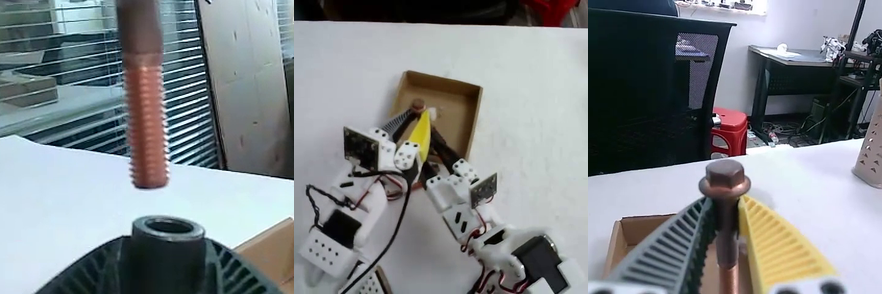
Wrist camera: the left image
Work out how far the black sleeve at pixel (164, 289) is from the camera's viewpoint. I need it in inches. That's 5 in.
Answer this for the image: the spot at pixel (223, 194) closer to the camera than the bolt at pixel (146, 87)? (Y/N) N
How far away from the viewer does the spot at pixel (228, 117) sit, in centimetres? Around 104 cm.
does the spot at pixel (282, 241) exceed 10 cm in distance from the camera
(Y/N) Y
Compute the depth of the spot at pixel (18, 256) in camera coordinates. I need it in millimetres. 368 mm from the camera.
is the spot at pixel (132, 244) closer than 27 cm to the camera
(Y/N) Y
